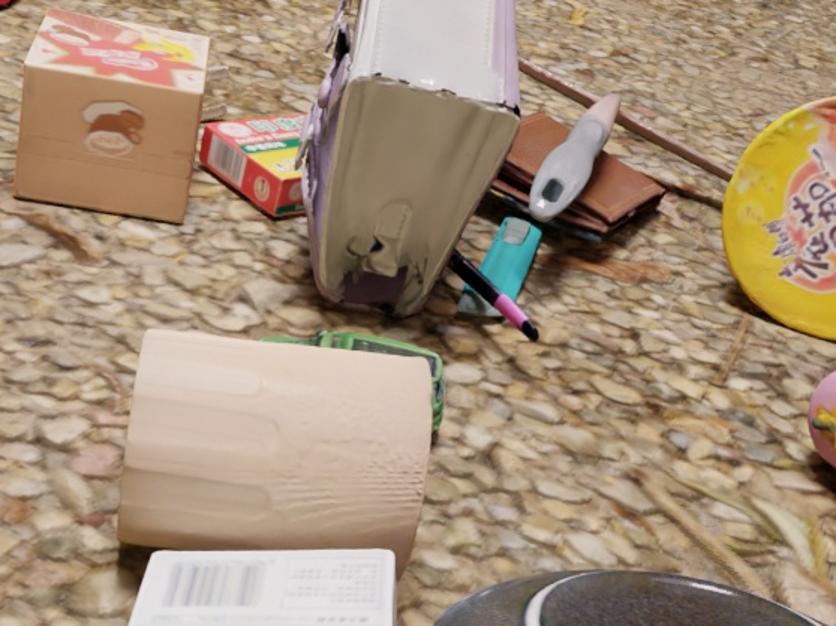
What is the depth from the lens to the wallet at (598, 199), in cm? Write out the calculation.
Opposite edges: (520, 122), (655, 206)
Real size across the line of sight ≈ 9.9 cm
Size in the image = sqrt((655 - 520)^2 + (206 - 122)^2) = 159 px
Focal length ≈ 1370 px
Depth = focal length * real size / size in the image = 1370 * 9.9 / 159 = 85.3 cm
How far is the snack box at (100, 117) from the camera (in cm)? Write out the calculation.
Opposite edges: (124, 22), (94, 210)
Real size across the line of sight ≈ 10.5 cm
Size in the image = sqrt((124 - 94)^2 + (210 - 22)^2) = 190 px
Depth = focal length * real size / size in the image = 1370 * 10.5 / 190 = 75.7 cm
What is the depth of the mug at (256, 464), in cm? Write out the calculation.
Opposite edges: (126, 435), (427, 470)
Real size across the line of sight ≈ 11.5 cm
Size in the image = sqrt((427 - 126)^2 + (470 - 435)^2) = 303 px
Depth = focal length * real size / size in the image = 1370 * 11.5 / 303 = 52.0 cm
